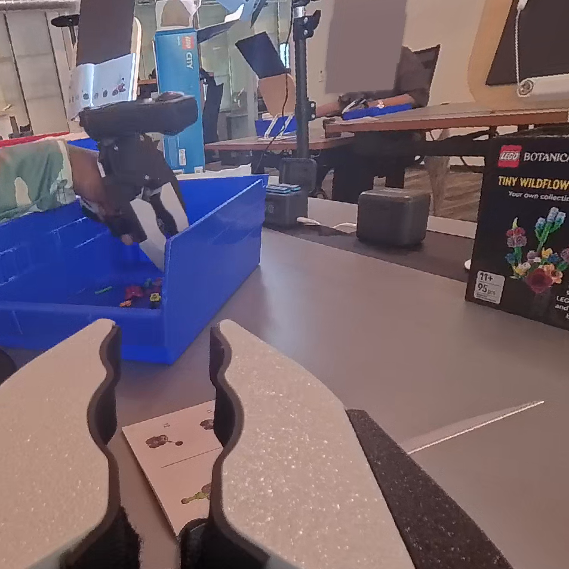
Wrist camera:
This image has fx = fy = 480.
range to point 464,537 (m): 0.074
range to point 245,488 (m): 0.074
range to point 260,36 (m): 2.802
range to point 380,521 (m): 0.074
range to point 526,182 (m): 0.422
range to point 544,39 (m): 0.514
